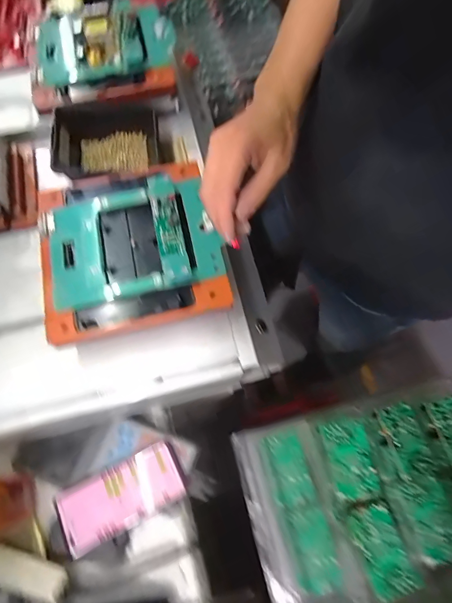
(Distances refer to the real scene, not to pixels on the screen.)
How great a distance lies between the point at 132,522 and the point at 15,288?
13.26 inches

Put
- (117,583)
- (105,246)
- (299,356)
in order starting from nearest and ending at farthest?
(105,246)
(117,583)
(299,356)

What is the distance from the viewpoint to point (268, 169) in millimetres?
329

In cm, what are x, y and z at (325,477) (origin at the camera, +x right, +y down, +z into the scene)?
(15.4, 27.2, 55.4)

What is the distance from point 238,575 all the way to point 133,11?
1024mm

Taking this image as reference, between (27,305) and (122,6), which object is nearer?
(27,305)

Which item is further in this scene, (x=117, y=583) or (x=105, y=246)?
(x=117, y=583)

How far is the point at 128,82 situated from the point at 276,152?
306 mm

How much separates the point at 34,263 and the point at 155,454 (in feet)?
0.983

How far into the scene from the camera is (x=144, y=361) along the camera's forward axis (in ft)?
1.380

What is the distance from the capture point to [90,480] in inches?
18.96

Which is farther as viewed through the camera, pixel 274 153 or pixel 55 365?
pixel 55 365

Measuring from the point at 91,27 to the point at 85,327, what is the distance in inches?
17.16

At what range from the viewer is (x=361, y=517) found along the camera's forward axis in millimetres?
486

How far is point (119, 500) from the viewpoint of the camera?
47.3 cm

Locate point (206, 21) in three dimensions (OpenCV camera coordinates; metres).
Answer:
(-0.055, -0.785, 1.006)

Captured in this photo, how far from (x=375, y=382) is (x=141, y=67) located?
129.3 centimetres

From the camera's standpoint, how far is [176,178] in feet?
1.434

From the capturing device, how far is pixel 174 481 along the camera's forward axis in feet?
1.583

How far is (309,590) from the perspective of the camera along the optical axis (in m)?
0.467

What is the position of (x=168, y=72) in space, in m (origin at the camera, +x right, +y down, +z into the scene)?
(-0.081, -0.323, 0.507)

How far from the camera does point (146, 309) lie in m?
0.391

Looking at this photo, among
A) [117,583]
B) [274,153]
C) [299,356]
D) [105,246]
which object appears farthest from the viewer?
[299,356]
